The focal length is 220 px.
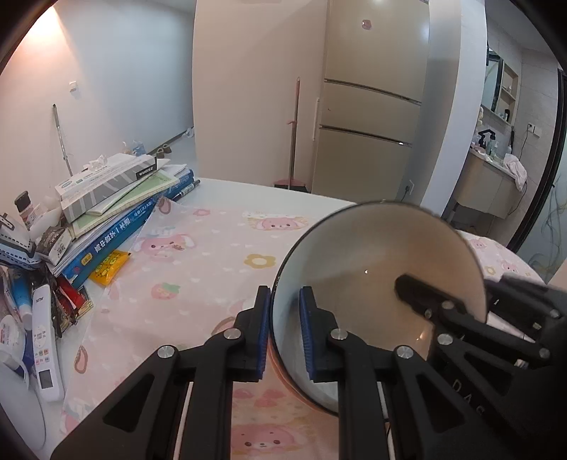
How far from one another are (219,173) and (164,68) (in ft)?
7.289

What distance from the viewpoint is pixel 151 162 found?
0.999ft

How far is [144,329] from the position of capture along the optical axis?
0.167 m

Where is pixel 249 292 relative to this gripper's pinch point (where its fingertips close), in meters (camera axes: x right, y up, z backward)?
(-0.034, -0.024, -0.088)

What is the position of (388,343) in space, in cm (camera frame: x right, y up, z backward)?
(7.5, -7.6, -12.8)

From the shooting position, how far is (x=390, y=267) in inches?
5.24

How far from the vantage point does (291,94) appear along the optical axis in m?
1.254

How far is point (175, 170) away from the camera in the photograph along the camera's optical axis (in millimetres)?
344

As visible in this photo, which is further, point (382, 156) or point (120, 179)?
point (382, 156)

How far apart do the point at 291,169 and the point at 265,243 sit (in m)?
1.177

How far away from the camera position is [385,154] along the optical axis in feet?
3.301

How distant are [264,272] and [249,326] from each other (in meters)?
0.157

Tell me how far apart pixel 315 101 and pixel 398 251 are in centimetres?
136.5

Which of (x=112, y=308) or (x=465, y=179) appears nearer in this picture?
(x=112, y=308)

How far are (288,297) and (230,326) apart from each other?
10.2 centimetres

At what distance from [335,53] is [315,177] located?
0.685m

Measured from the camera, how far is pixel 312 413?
0.419ft

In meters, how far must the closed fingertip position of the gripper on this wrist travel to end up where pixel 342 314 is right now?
0.046

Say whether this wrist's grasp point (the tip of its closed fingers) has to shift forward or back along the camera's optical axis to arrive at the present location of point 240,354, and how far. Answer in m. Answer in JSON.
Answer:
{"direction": "back", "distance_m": 0.060}

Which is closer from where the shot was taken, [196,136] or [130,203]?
[130,203]

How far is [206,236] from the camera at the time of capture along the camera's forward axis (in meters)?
0.281

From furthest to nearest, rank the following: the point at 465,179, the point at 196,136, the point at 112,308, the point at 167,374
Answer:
the point at 196,136 → the point at 465,179 → the point at 112,308 → the point at 167,374

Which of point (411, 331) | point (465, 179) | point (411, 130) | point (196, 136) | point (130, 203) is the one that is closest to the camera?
point (411, 331)

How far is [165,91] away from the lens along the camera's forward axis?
2.310 meters

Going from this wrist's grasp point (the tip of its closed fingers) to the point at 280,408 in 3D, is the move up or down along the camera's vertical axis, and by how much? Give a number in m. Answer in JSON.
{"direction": "down", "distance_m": 0.099}

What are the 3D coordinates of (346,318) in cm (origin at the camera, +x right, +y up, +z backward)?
(4.4, -5.7, -13.8)

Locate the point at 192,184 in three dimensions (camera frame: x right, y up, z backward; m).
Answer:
(-0.167, 0.097, -0.374)
